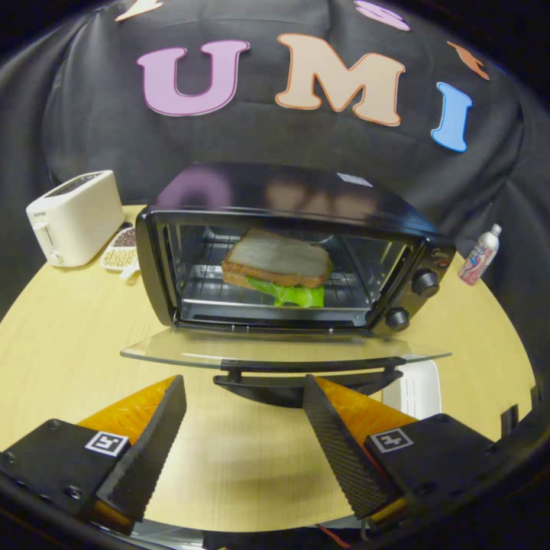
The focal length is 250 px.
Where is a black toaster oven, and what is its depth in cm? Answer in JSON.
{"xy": [328, 208], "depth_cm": 22.7}
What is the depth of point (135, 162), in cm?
58.2
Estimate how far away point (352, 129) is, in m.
0.501
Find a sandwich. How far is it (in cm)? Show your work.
Location: (273, 264)
Endpoints: (226, 256), (324, 282)
Size in the image = √((324 − 226)² + (282 − 256)²) = 101 px
True size ≈ 12.0 cm
Depth = focal length × true size / size in the image = 250 × 12.0 / 101 = 29.7 cm
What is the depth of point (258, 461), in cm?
19.7
